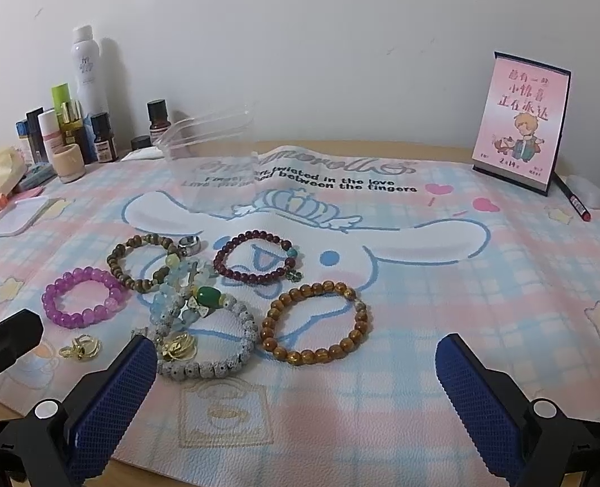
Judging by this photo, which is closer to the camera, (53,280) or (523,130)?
(53,280)

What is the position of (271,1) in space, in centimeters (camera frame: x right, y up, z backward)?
(-4.1, 35.4, -41.7)

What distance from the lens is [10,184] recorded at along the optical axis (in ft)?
1.30

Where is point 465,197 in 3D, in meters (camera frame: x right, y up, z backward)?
(0.171, 0.047, -0.327)

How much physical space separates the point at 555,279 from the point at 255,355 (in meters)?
0.23

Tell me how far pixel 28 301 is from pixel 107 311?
8.8 centimetres

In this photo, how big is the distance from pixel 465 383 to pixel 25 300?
30.4 cm

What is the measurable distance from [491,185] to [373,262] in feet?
0.66

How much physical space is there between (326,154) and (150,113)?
29.0cm

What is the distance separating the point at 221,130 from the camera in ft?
1.17

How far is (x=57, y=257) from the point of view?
268mm

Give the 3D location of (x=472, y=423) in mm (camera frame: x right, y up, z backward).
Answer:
(47, -48, -76)

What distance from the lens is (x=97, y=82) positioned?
1.504 ft

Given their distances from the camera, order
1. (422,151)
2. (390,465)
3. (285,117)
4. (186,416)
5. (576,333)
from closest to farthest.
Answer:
(390,465)
(186,416)
(576,333)
(422,151)
(285,117)

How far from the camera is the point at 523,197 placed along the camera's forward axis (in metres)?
0.33

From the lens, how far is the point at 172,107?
1.707ft

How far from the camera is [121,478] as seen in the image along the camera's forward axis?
0.12 m

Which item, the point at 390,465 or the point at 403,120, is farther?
the point at 403,120

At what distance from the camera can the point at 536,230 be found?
277 mm

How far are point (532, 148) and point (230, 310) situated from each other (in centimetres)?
36.3

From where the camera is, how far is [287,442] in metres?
0.14

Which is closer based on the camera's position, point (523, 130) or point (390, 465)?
point (390, 465)

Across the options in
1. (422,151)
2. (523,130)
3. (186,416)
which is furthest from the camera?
(422,151)
